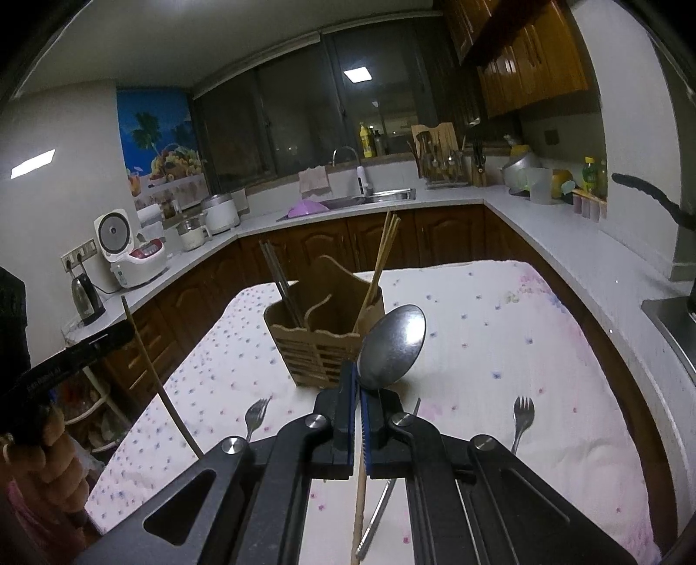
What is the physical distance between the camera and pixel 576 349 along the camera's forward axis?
0.315 meters

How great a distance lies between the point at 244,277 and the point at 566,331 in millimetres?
1670

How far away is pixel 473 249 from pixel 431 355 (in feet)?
3.500

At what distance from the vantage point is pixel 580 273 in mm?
408

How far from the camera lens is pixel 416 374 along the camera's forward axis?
14.90 inches

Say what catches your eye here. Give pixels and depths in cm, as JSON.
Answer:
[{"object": "spoon", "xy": [391, 345], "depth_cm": 9.9}]

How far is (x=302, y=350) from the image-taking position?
13.91 inches

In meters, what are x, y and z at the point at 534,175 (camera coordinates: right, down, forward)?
(0.796, -0.541, 0.886)

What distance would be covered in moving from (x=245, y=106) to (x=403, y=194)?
162.9cm

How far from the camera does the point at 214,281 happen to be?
1.353 metres

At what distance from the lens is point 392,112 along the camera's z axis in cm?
158.5

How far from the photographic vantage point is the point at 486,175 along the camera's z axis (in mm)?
1386

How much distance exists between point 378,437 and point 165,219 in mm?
2095

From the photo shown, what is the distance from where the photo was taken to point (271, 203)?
1973 mm

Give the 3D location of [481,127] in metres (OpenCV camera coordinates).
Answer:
(0.910, -1.216, 1.455)

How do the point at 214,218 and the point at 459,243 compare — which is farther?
the point at 214,218

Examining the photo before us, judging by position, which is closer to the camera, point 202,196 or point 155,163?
point 155,163
